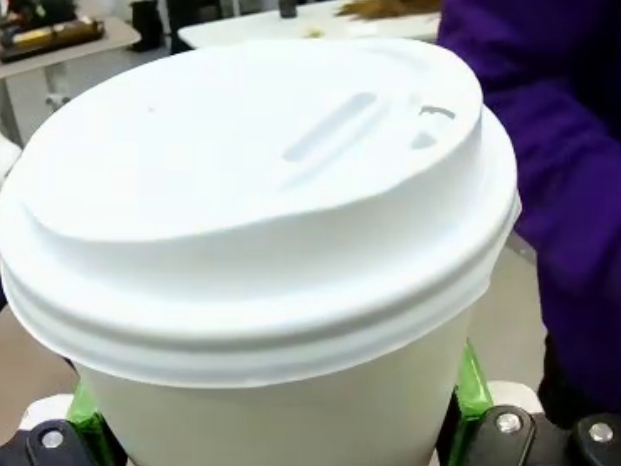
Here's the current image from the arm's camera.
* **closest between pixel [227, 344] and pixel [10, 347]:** Pixel [227, 344]
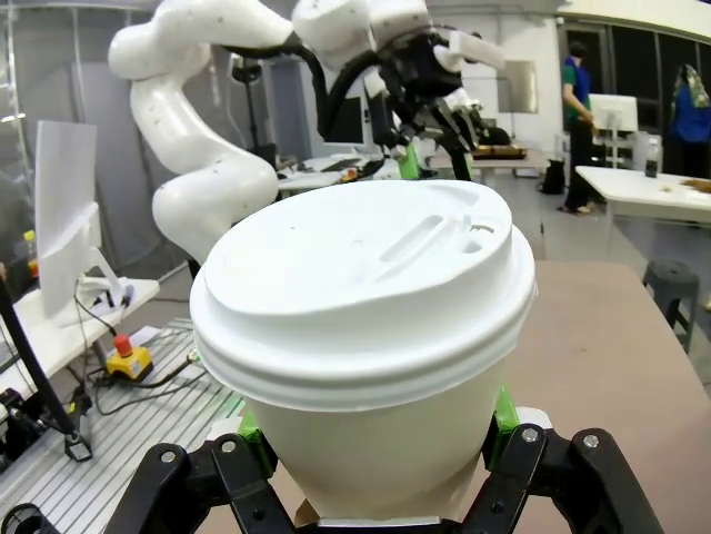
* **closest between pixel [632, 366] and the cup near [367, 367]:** The cup near [367, 367]
